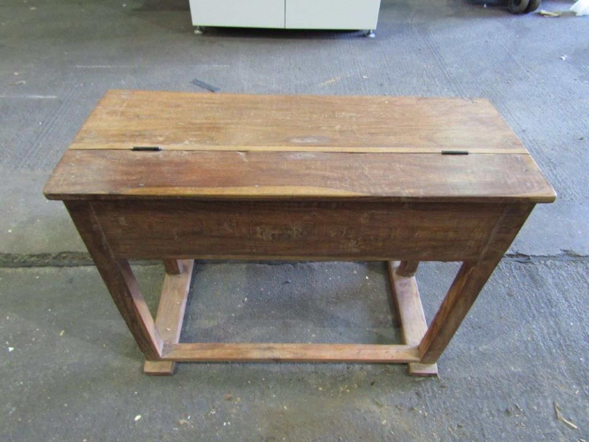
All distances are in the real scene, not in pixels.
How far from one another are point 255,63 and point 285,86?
1.22ft

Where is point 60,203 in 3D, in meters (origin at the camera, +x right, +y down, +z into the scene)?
(-0.99, -0.07, 1.71)

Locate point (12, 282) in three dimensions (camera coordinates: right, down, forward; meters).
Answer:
(-0.99, 0.22, 1.41)

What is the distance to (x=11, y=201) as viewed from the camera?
1.68 m

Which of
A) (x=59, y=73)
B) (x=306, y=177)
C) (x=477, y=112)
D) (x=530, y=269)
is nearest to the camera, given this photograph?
(x=306, y=177)

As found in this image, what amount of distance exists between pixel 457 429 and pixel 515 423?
0.56ft

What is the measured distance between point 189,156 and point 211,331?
2.27 feet

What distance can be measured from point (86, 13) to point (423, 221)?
338 cm

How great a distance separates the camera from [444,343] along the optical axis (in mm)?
1108

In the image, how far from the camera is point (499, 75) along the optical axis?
2.56 metres

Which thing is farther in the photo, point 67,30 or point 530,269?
point 67,30

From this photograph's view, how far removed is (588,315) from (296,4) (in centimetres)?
242

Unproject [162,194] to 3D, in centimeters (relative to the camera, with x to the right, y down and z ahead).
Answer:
(-24, -5, 73)

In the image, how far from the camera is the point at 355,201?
76 cm

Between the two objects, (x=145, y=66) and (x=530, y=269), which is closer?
(x=530, y=269)

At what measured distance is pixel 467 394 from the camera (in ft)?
3.88

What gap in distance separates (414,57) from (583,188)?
1.38m

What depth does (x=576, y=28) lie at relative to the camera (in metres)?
3.08

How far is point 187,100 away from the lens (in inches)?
39.9

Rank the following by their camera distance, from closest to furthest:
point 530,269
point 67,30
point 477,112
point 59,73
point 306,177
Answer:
1. point 306,177
2. point 477,112
3. point 530,269
4. point 59,73
5. point 67,30

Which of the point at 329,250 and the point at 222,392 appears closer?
the point at 329,250

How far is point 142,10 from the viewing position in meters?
3.20

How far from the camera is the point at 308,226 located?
815 mm
